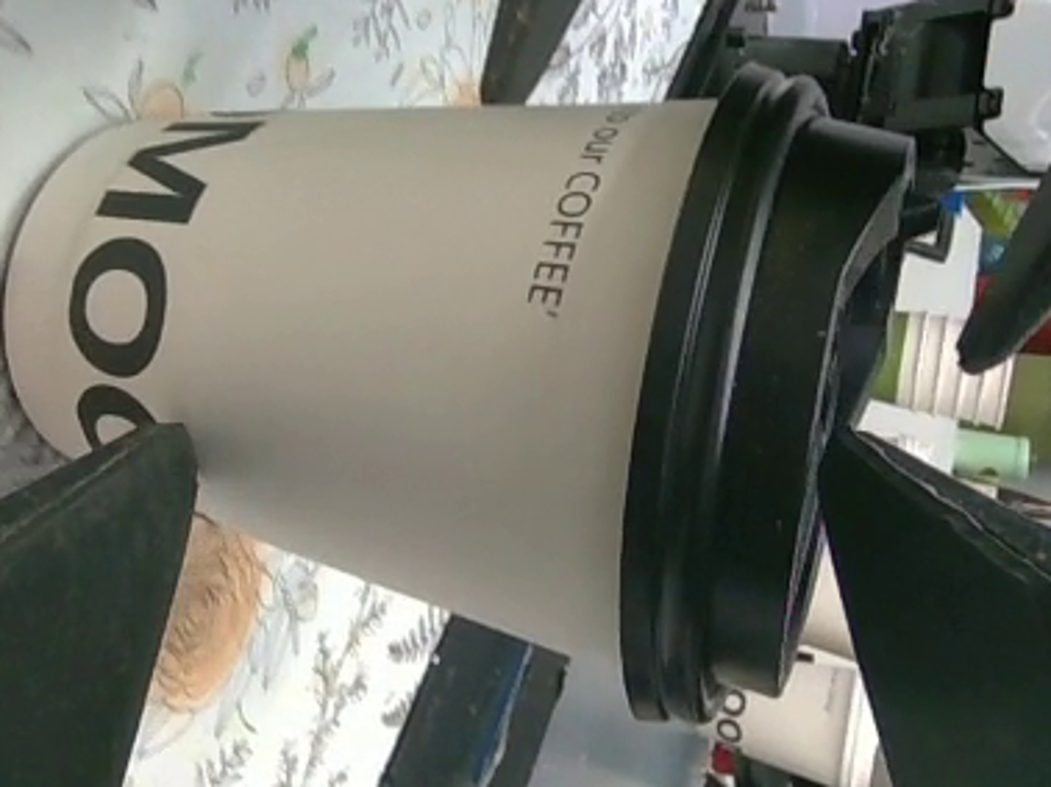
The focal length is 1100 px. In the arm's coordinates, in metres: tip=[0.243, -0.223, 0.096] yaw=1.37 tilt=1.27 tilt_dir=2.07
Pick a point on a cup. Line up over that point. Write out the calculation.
Cup: at (499, 362)
Where the gripper would land: (60, 387)
Gap right in the picture ≈ -0.019 m, after correcting for the viewing angle (in raw pixels, the point is right of the landing spot)
Gap up in the picture ≈ 0.018 m
Picture right, in the arm's axes = (cos(yaw), sin(yaw)) = (cos(1.37), sin(1.37)) = (0.199, 0.980)
Picture up, in the arm's axes = (-sin(yaw), cos(yaw)) = (-0.980, 0.199)
Move = gap right × picture right + gap up × picture up = -0.019 × (0.199, 0.980) + 0.018 × (-0.980, 0.199) = (-0.021, -0.015) m
Target = tip + move = (0.243, -0.223) + (-0.021, -0.015) = (0.222, -0.238) m
Distance to move = √((-0.021)² + (-0.015)²) = 0.026 m
Already lined up (within 0.02 m)? 0.026 ≥ 0.02, so no
